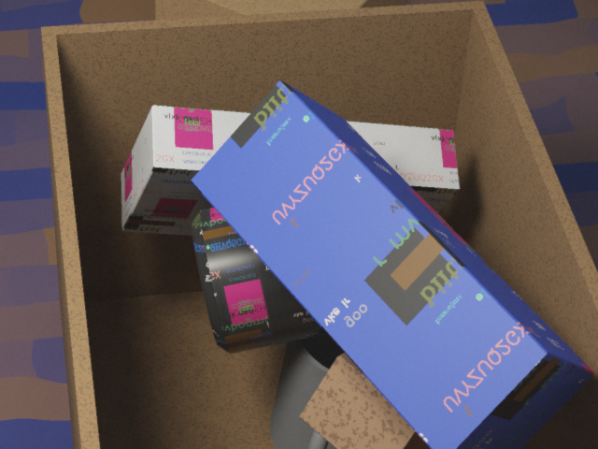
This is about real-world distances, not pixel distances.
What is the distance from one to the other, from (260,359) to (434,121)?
0.188 m

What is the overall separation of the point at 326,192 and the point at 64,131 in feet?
0.535

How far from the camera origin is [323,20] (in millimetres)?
972

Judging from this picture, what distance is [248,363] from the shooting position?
3.489 feet

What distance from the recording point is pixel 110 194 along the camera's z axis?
1036 millimetres

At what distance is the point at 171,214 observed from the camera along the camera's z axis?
3.169ft

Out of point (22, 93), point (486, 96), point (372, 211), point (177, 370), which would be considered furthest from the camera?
point (22, 93)

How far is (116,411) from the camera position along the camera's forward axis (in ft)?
3.376

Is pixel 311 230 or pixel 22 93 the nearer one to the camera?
pixel 311 230

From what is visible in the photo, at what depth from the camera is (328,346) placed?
1.016 metres

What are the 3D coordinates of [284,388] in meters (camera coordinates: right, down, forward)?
(-0.008, 0.095, 0.970)

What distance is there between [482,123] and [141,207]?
20.6cm

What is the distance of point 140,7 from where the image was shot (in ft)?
4.402

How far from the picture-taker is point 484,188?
0.992 meters

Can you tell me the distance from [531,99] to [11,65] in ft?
1.306

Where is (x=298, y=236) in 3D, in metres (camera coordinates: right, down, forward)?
(0.000, 0.006, 0.807)

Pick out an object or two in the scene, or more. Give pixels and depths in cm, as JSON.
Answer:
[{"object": "box", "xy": [389, 278], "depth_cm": 78.2}]

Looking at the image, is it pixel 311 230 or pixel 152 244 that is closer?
pixel 311 230
